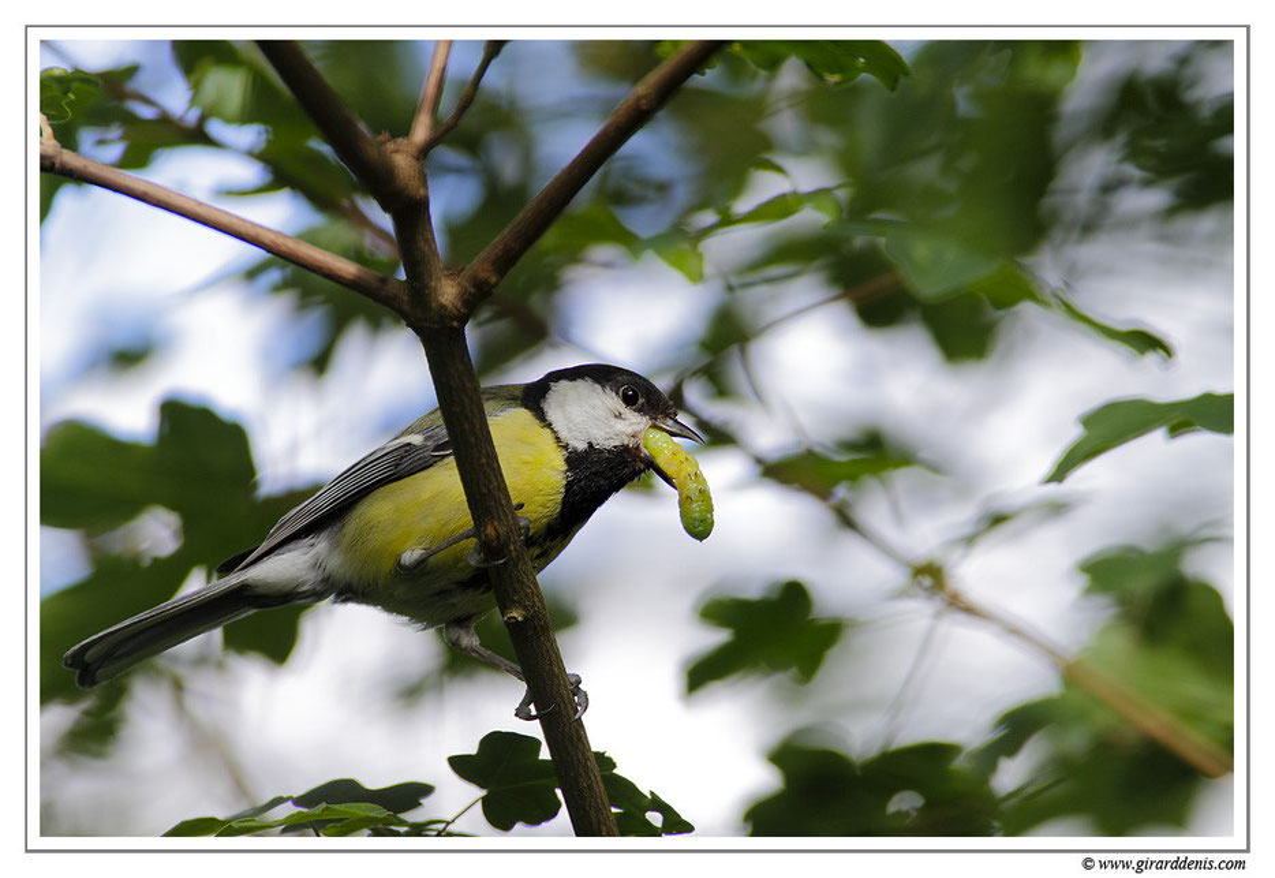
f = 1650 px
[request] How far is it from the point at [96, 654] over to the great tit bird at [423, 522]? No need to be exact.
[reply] Just about 8 cm.
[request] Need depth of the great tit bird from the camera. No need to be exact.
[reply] Close to 37 cm.
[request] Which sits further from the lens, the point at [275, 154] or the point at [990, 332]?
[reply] The point at [990, 332], by depth.
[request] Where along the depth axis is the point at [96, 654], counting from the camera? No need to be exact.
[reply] Maybe 36 cm.
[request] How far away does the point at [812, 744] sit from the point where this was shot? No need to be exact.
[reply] About 36 cm.
